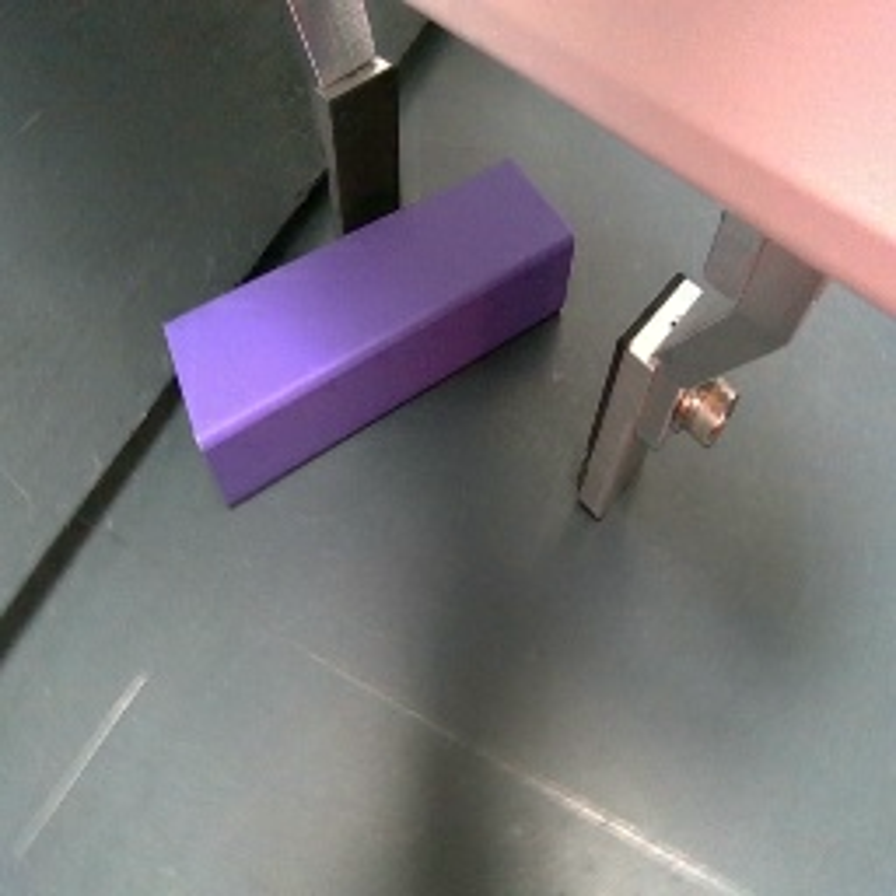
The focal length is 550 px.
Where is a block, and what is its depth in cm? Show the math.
Location: (274, 372)
Edges: (191, 420), (548, 206)
Apparent size = √((548 − 191)² + (420 − 206)²) = 416 px
Real size ≈ 9.8 cm
Distance = focal length × real size / apparent size = 550 × 9.8 / 416 = 13.0 cm
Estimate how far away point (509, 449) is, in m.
0.14
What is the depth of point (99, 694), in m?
0.11
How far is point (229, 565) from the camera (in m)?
0.12
